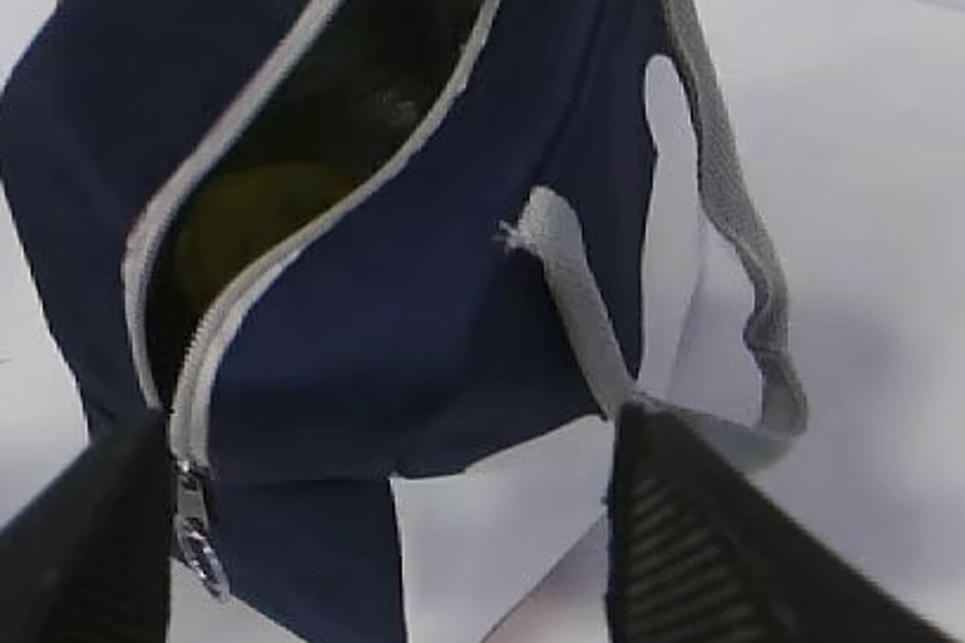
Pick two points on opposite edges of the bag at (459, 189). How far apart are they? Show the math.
Real size ≈ 20.7 cm
Edges: (91, 419), (701, 39)
Size in pixels = sqrt((701 - 91)^2 + (419 - 39)^2) = 719 px
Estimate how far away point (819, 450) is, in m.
0.432
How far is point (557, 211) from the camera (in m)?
0.251
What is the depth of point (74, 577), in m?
0.087
